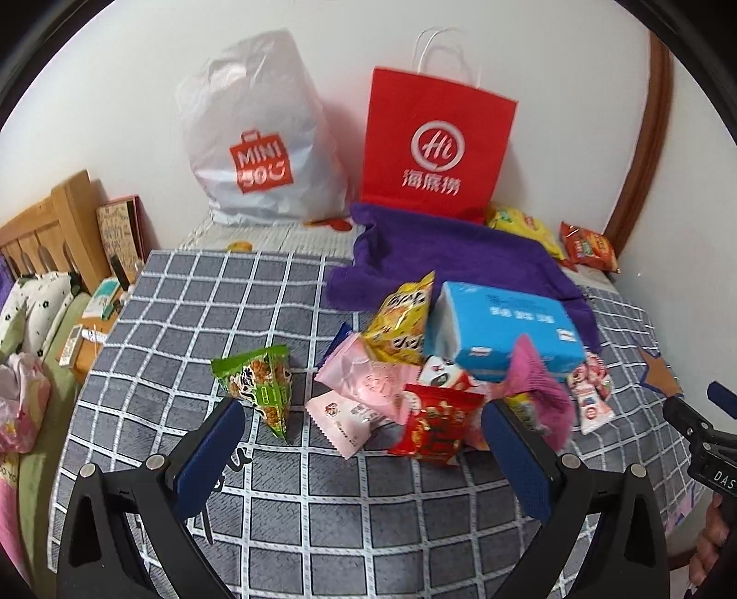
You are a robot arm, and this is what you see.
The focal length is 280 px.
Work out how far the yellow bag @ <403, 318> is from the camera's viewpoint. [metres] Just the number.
0.233
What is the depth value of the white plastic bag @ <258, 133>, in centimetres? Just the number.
31.9
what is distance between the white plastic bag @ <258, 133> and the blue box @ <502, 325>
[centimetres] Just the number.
39.5
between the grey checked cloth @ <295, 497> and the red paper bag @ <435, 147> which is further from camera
red paper bag
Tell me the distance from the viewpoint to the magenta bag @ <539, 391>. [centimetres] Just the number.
18.5
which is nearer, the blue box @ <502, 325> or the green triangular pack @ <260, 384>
green triangular pack
